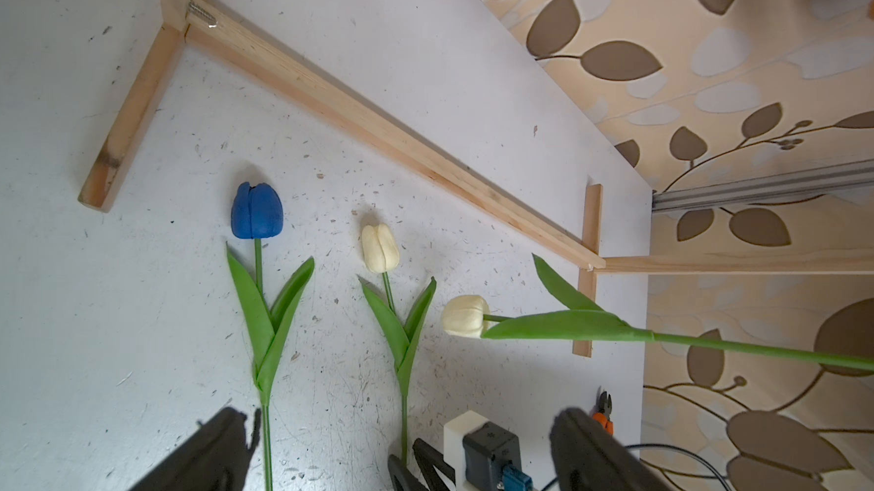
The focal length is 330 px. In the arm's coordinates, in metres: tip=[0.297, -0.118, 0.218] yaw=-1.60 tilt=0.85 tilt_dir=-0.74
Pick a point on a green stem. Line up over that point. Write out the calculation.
Green stem: at (267, 439)
Going straight down, the gripper lands at: (249, 339)
Offset right in the image ≈ 0.018 m
Offset up in the image ≈ -0.074 m
Image right, in the arm's axes = (cos(yaw), sin(yaw)) = (cos(-1.60), sin(-1.60)) = (-0.029, -1.000)
Image up, in the arm's axes = (-sin(yaw), cos(yaw)) = (1.000, -0.029)
Move = offset right * image right + offset up * image up = 0.018 * (-0.029, -1.000) + (-0.074) * (1.000, -0.029) = (-0.075, -0.016) m
Goal = tip + move = (0.297, -0.118) + (-0.075, -0.016) = (0.222, -0.134) m
Length of the move = sqrt((-0.075)^2 + (-0.016)^2) = 0.077 m
Lined up already (within 0.02 m)? 0.077 >= 0.02, so no
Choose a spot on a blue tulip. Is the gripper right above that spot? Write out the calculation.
Blue tulip: at (257, 205)
Going straight down, the gripper lands at: (249, 339)
Offset right in the image ≈ -0.006 m (measured in the arm's xy plane; from this camera angle, the point appears right of the landing spot)
Offset up in the image ≈ 0.093 m
Image right, in the arm's axes = (cos(yaw), sin(yaw)) = (cos(-1.60), sin(-1.60)) = (-0.029, -1.000)
Image up, in the arm's axes = (-sin(yaw), cos(yaw)) = (1.000, -0.029)
Move = offset right * image right + offset up * image up = -0.006 * (-0.029, -1.000) + 0.093 * (1.000, -0.029) = (0.093, 0.003) m
Goal = tip + move = (0.297, -0.118) + (0.093, 0.003) = (0.390, -0.115) m
Length of the move = sqrt(0.093^2 + 0.003^2) = 0.093 m
Lined up (within 0.02 m)? 0.093 >= 0.02, so no
